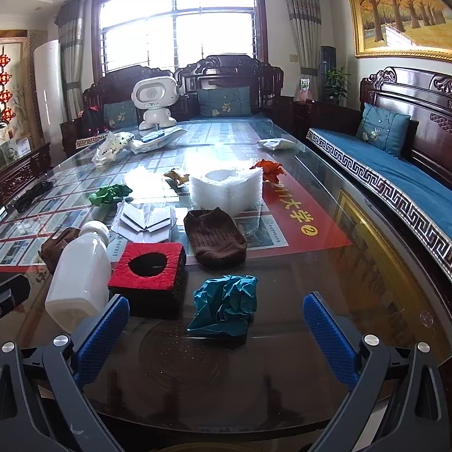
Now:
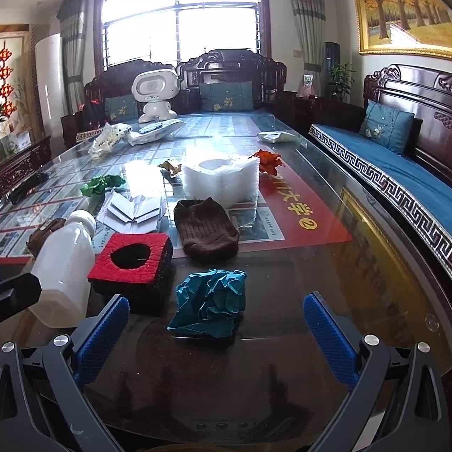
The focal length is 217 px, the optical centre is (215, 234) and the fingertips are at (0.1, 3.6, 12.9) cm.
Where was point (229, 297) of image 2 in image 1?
[244, 300]
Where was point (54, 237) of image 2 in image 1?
[71, 247]
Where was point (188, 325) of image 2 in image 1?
[207, 326]
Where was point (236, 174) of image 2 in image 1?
[242, 184]
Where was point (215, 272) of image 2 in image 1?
[230, 278]
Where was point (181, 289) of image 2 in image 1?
[200, 293]
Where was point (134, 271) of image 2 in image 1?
[153, 278]
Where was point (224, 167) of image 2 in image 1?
[231, 179]
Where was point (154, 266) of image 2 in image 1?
[172, 273]
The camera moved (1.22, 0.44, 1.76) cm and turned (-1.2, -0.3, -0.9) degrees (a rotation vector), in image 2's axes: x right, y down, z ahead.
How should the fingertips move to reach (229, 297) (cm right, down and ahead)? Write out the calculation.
In image 1: (244, 300)
Lens distortion: small
Corrected for the turn = (244, 300) rotated by (1.2, 0.3, 0.9) degrees = (244, 296)
Shift in x = 244 - 229 = 15 px
Pixels from centre = 244 - 215 = 29 px
Depth = (focal length × move right - pixels from centre × move ahead) / shift = (217 × 1.22 - 29 × 1.76) / 15 = (264.74 - 51.04) / 15 = 213.7 / 15 = 14.2 cm
Right of the camera ≈ 1.0 cm
Down from the camera ≈ 4.3 cm
Offset = (right, down, depth) - fingertips = (1.0, 4.3, 14.2) - (0.1, 3.6, 12.9) = (0.9, 0.7, 1.3) cm
Between the fingers? maybe
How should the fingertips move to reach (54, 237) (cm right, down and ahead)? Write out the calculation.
In image 1: (71, 247)
Lens distortion: too large to triangulate
Depth ≈ 16.9 cm
Right of the camera ≈ -15.6 cm
Down from the camera ≈ 0.3 cm
Offset = (right, down, depth) - fingertips = (-15.6, 0.3, 16.9) - (0.1, 3.6, 12.9) = (-15.7, -3.3, 4.0) cm
Between the fingers? no
